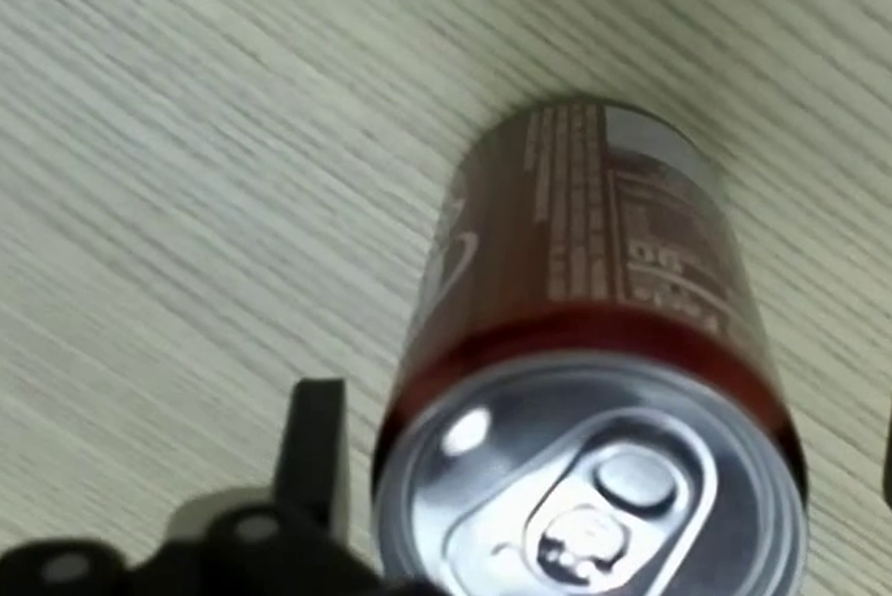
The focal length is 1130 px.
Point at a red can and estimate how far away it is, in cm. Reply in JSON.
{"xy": [591, 375], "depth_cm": 13.3}
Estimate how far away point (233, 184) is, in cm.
24.1
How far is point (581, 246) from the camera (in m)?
0.15
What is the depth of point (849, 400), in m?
0.24
